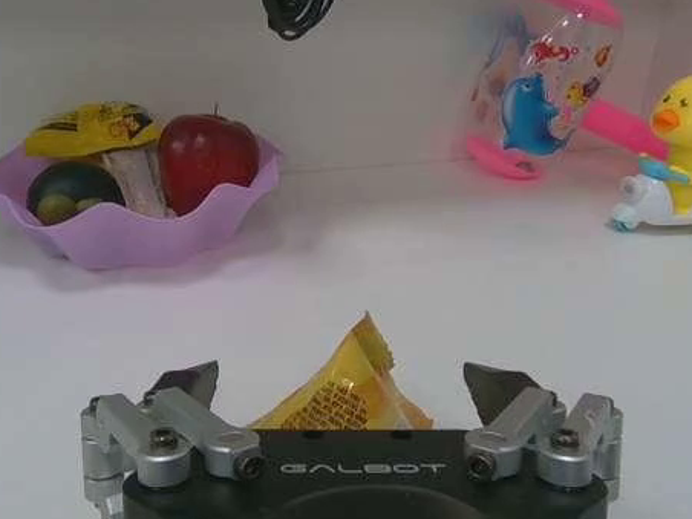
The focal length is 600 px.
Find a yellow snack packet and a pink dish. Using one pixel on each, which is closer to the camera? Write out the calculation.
Yellow snack packet: pixel (97, 127), depth ≈ 43.2 cm
Pink dish: pixel (110, 236), depth ≈ 35.8 cm
Compare the depths: 35.8 < 43.2
Closer to the camera: pink dish
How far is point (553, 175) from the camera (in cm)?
57.8
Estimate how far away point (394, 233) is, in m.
0.46
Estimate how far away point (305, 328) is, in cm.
33.9
